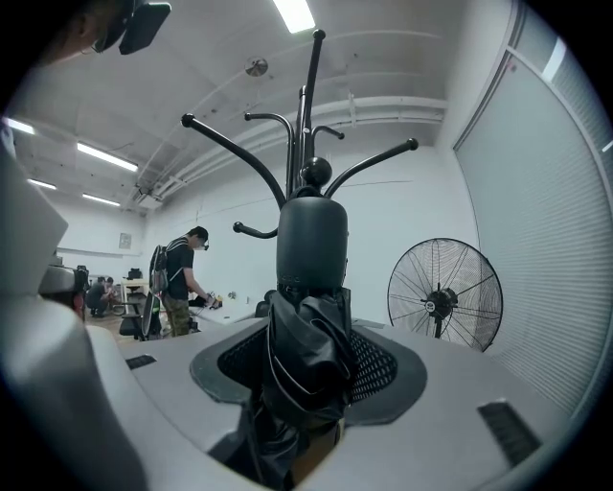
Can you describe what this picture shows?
It is a fisheye view of a white-walled workspace with a black stand with curved arms in the middle, a large fan on the right, and a person in a cap standing at a table on the left.
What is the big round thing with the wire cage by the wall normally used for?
Blowing air to cool a room.
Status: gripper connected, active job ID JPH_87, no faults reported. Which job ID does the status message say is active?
The active job ID is JPH_87.
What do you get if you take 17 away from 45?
Taking 17 away from 45 leaves 28.
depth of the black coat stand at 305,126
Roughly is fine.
approximately 0.2 m
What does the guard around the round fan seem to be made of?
Metal wire.
